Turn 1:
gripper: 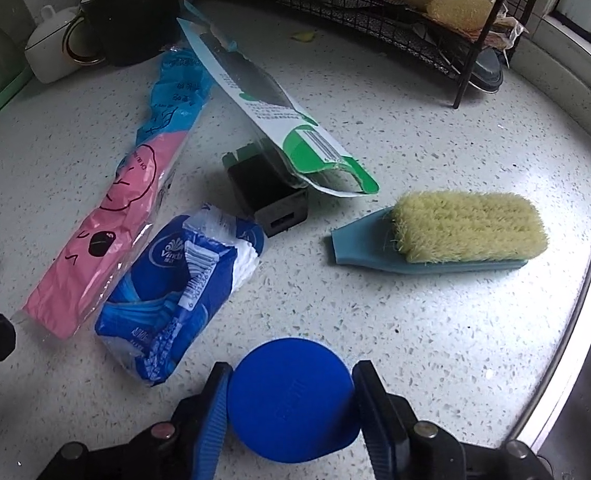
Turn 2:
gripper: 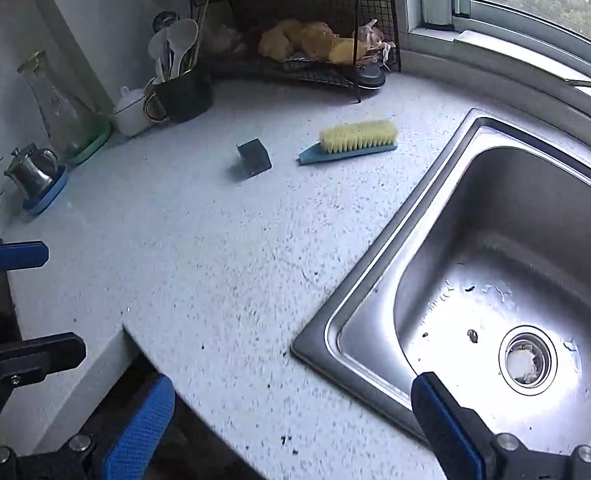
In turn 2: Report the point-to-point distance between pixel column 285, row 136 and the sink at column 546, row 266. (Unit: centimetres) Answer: They're about 45.1 centimetres apart.
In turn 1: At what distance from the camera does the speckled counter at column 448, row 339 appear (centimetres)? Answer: Around 14.5 centimetres.
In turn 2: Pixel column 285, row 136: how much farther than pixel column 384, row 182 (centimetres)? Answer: Pixel column 285, row 136 is farther by 8.7 centimetres.
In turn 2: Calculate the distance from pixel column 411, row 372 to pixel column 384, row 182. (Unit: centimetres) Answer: About 19.3 centimetres apart.
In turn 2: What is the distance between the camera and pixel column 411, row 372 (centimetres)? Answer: Its depth is about 19.7 centimetres.
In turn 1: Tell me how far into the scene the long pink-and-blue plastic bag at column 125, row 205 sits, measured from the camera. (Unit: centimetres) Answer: About 15.0 centimetres.
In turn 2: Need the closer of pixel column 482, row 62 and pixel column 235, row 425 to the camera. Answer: Looks like pixel column 235, row 425.
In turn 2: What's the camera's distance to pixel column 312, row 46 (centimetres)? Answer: It's 40.9 centimetres away.
